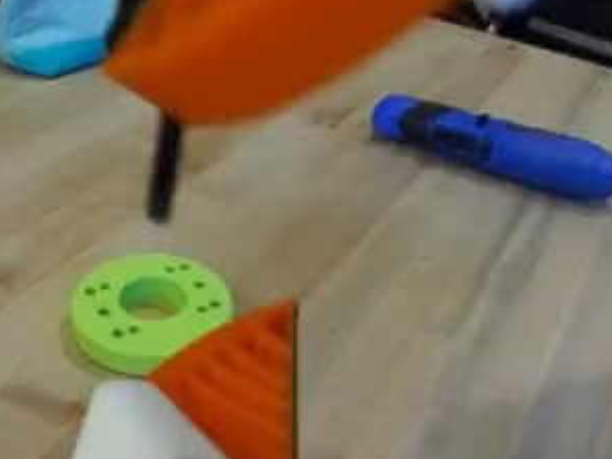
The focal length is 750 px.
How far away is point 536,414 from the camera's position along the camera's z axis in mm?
402

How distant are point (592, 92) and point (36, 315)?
2.092 ft

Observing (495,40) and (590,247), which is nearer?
(590,247)

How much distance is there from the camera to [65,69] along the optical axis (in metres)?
0.682

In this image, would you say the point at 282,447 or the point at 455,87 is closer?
the point at 282,447

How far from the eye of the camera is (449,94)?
0.765 m

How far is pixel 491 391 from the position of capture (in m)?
0.411

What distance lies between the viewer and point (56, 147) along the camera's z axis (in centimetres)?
57.6

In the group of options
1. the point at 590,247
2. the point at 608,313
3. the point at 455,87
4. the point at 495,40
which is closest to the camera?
the point at 608,313

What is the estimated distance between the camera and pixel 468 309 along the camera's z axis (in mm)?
472

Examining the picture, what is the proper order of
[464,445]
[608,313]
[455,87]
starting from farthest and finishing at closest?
[455,87], [608,313], [464,445]

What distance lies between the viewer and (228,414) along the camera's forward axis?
162 millimetres

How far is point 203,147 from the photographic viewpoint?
1.988ft

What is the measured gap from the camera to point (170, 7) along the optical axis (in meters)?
0.112

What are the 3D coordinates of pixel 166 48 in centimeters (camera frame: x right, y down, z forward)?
(-2.0, -2.6, 11.0)

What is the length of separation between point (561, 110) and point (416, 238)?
31.6 centimetres

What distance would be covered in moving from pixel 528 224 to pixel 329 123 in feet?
0.654

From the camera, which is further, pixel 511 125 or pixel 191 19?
pixel 511 125

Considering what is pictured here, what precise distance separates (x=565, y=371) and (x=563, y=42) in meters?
1.465

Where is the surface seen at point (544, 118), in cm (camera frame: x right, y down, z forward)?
(23.0, -10.6, 74.4)

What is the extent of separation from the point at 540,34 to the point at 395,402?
1.553 meters

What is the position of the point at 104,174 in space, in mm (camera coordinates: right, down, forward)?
(-147, -40, 550)

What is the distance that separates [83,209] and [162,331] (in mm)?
158
